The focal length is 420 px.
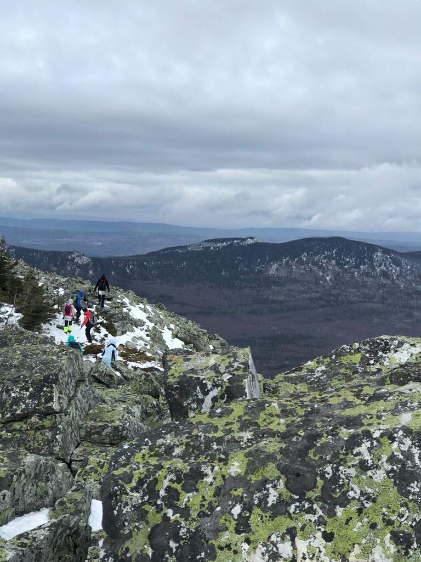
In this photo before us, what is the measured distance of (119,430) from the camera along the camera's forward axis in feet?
48.0

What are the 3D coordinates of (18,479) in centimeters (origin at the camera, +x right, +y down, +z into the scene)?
(-362, 374, 786)

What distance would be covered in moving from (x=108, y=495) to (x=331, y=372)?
6164mm

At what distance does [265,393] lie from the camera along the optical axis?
392 inches

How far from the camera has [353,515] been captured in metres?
5.77

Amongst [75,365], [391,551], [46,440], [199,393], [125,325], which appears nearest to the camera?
[391,551]

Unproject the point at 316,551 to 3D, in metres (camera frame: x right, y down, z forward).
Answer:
(1.42, 3.62, 5.59)

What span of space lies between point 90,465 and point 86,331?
3388cm

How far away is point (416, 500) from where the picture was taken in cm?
566

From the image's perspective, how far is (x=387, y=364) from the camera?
34.4 ft

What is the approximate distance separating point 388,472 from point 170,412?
475 centimetres

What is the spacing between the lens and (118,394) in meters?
19.0

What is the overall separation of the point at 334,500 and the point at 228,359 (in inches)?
168

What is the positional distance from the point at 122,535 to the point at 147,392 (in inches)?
706

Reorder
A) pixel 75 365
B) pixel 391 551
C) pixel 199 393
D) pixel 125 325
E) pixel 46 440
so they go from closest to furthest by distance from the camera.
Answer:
pixel 391 551 < pixel 199 393 < pixel 46 440 < pixel 75 365 < pixel 125 325

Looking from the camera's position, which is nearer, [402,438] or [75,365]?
[402,438]

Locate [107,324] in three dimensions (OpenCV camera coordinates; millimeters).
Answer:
(-12623, 5352, 51219)

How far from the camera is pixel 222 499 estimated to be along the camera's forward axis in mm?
6195

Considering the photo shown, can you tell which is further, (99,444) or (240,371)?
(99,444)

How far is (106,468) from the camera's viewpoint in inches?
444

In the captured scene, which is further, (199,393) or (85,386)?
(85,386)

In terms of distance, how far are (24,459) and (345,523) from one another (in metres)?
6.42

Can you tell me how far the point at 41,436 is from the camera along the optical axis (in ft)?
40.7
